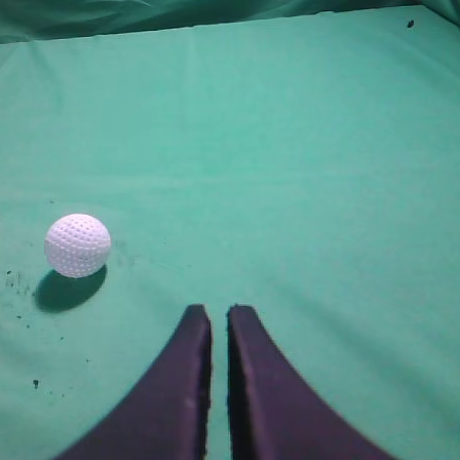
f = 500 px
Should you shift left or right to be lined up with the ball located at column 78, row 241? left
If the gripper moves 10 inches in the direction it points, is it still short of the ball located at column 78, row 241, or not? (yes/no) no
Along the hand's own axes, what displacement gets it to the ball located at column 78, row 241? left 3.1 inches, then down 3.0 inches, then forward 6.5 inches
